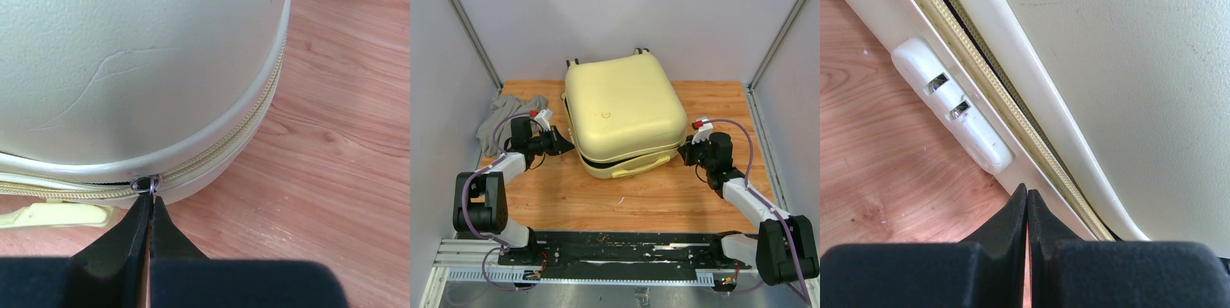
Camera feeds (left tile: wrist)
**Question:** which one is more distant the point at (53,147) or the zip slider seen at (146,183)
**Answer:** The zip slider seen at (146,183).

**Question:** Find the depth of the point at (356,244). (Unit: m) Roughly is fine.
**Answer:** 0.24 m.

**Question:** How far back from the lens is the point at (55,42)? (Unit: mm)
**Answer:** 82 mm.

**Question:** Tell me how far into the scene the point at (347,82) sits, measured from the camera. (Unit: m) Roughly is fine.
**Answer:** 0.28 m.

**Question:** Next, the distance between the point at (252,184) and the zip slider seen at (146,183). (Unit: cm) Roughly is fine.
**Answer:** 14 cm.

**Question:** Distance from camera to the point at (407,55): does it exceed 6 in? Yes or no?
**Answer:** Yes.

